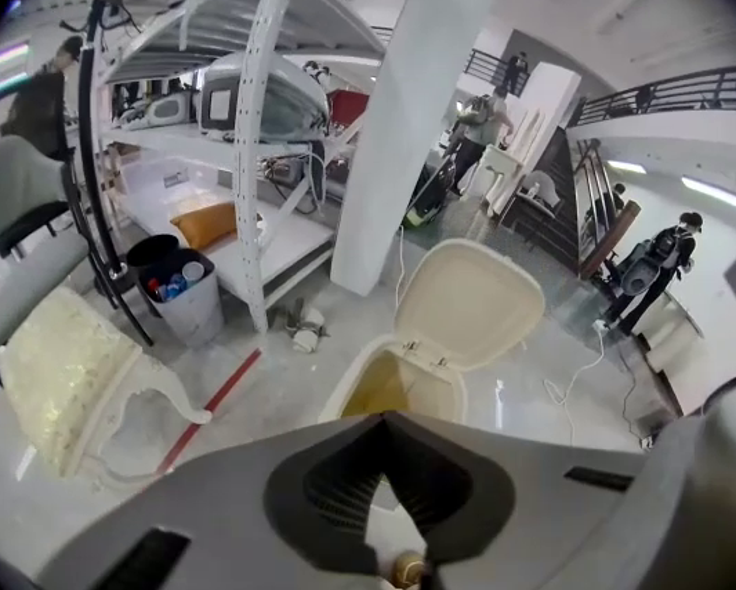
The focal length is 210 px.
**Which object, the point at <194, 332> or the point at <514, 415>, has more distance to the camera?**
The point at <514, 415>

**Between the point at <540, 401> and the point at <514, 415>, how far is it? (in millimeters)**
262 mm

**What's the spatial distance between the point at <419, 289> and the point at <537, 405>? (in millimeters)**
1118 mm

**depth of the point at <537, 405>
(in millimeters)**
818 mm

